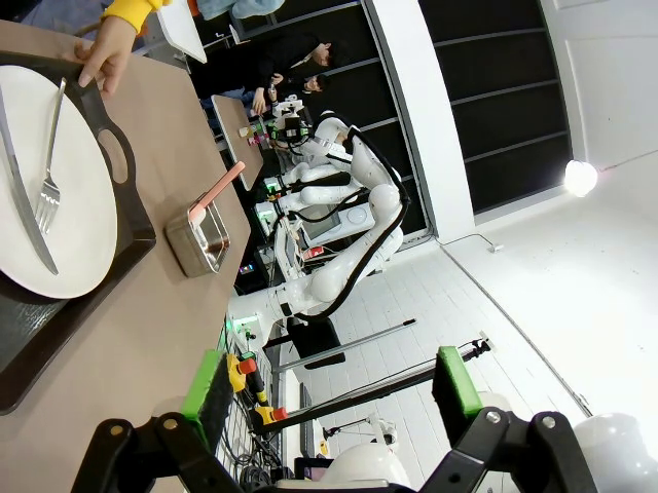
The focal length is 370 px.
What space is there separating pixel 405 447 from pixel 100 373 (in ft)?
9.20

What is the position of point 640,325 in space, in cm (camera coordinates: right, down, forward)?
(280.1, 65.5, 247.1)

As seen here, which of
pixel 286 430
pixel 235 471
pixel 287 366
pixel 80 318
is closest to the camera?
pixel 80 318

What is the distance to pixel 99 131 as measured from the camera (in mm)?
440

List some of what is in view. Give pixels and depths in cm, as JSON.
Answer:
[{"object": "plate", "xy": [72, 220], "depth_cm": 33.5}]

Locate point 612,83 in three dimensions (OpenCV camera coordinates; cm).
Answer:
(384.5, -228.2, 362.6)

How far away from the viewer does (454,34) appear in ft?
14.52

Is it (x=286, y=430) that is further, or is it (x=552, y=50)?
(x=552, y=50)

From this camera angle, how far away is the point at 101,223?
38.1 cm

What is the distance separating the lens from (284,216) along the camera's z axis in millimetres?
2417

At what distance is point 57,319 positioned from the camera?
0.28m

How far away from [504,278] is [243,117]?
128.37 inches

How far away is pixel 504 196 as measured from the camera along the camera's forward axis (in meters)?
5.40

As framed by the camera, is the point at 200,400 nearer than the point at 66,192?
Yes

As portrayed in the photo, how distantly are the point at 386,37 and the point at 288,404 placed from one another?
461.9cm

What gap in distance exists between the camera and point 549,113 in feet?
16.27

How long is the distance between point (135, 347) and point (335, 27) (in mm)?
5134

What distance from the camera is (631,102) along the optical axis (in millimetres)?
3392
